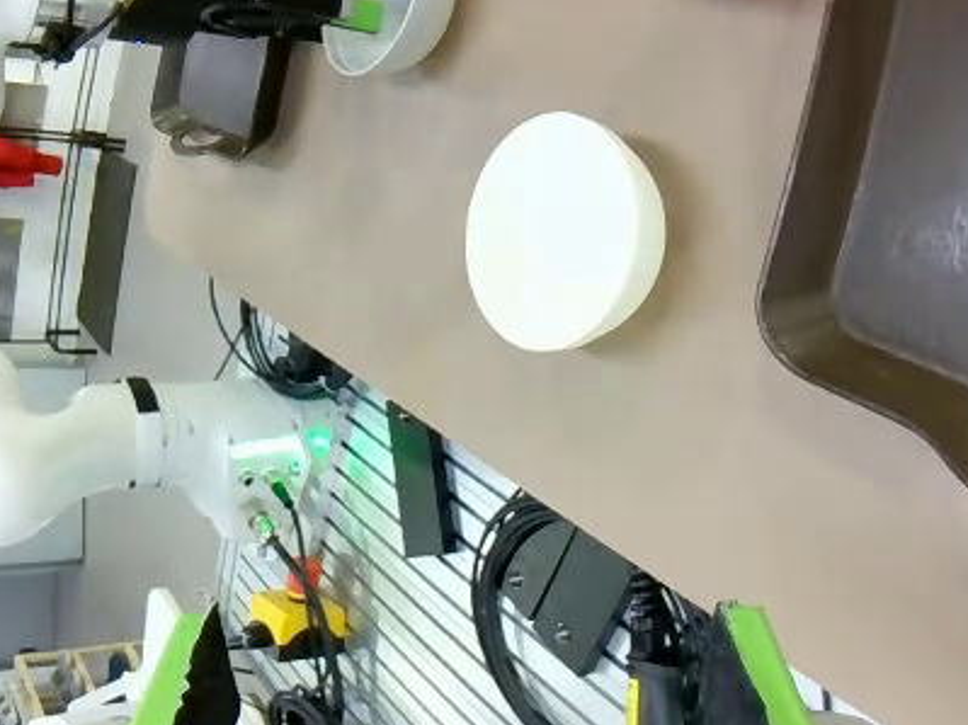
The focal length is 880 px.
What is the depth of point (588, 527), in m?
0.45
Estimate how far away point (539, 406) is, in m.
0.48
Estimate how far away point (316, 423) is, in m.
0.92
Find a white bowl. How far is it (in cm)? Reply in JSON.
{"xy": [568, 226], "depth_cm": 39.5}
